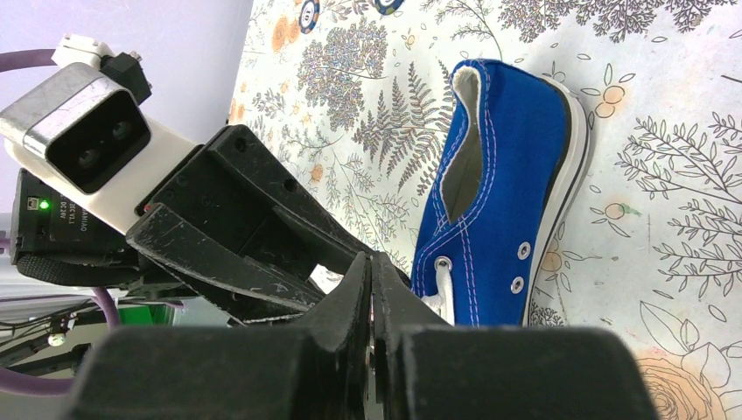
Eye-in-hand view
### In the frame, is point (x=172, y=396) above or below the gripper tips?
below

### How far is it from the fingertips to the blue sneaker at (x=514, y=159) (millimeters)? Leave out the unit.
79

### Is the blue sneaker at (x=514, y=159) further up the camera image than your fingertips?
yes

